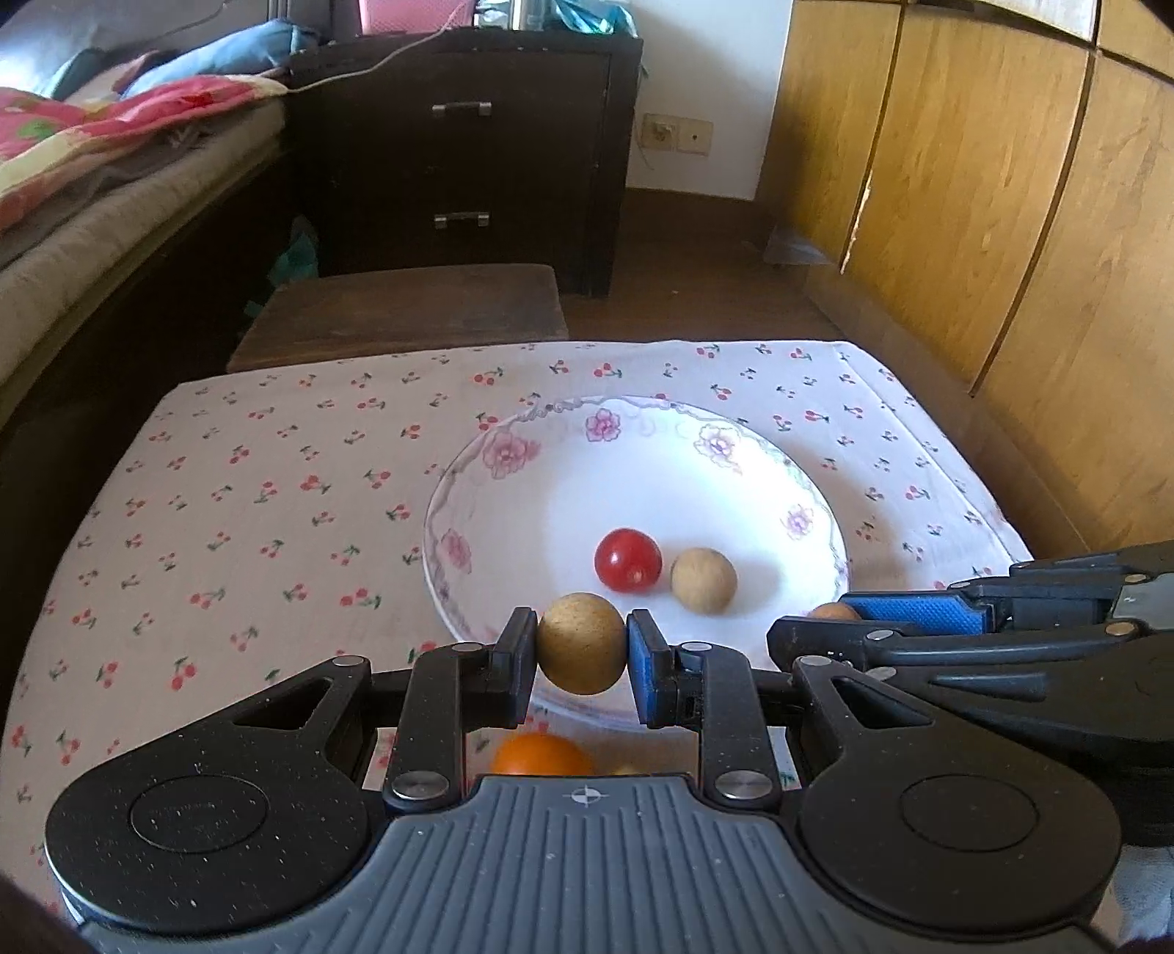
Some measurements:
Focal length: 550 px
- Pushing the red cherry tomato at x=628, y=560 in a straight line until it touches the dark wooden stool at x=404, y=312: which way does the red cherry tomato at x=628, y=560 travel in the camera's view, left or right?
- left
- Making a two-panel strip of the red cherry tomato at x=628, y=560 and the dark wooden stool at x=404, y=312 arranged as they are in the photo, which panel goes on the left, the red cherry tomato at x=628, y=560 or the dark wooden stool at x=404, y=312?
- the dark wooden stool
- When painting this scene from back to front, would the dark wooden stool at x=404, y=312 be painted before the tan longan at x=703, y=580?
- yes
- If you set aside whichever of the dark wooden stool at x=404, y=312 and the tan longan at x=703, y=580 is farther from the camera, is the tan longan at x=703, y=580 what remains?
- yes
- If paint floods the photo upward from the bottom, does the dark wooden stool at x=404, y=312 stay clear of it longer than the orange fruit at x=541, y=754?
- yes
